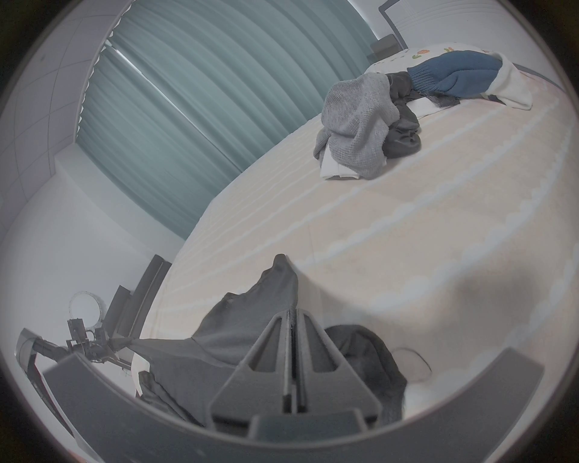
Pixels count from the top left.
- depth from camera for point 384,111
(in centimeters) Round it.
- ~16 centimeters
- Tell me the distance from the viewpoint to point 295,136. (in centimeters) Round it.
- ~79 centimeters
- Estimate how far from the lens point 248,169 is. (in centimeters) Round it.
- ~109 centimeters
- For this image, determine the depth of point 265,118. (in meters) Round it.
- ~1.11 meters
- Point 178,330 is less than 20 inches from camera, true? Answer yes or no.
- yes
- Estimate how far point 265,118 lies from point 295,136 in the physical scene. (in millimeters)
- ~568 millimeters
